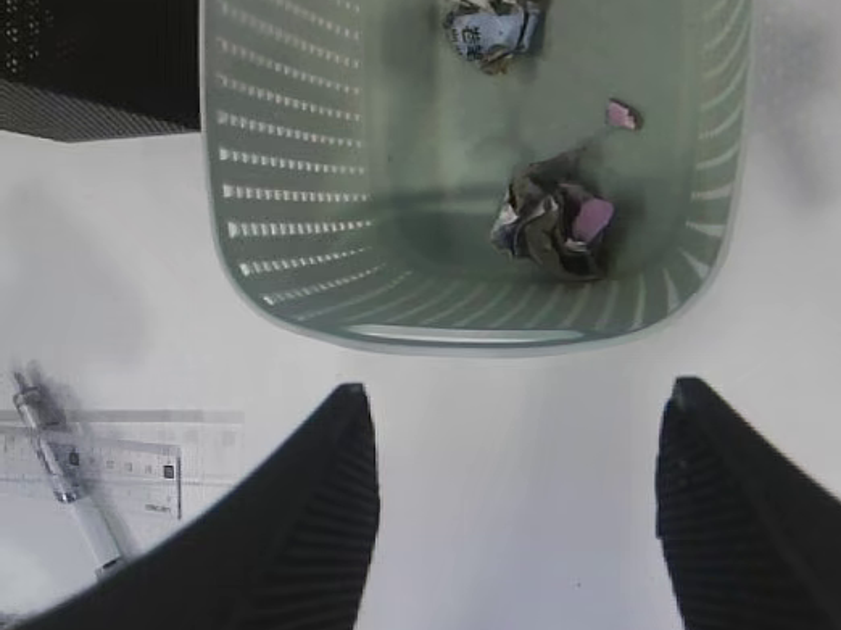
Is the pen holder seen at (81, 26) to the gripper's left or to its right?
Left.

The basket seen at (484, 316): nearer than 7 inches to the end effector's fingertips? Yes or no?
Yes.

